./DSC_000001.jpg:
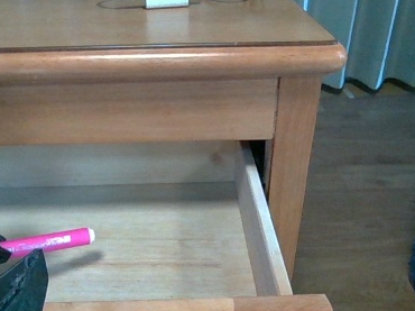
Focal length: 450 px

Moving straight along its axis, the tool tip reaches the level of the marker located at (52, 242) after 216 mm.
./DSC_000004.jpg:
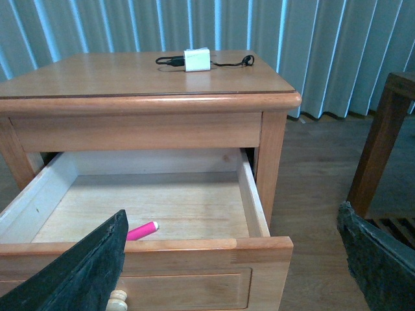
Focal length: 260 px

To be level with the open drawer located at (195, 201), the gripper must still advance 285 mm.
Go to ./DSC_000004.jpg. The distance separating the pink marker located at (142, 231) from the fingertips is 322 mm.
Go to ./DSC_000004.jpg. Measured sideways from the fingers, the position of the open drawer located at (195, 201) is 31 mm left.
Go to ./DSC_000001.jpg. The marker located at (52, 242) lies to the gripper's left.
